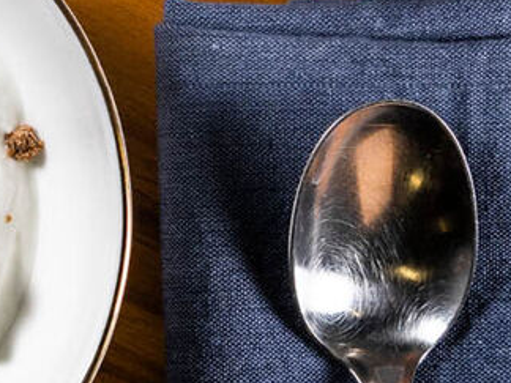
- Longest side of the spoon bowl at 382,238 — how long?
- 0.059m or so.
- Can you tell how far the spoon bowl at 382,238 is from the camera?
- Around 0.475m.
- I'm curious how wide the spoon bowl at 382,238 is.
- Something like 0.039m.
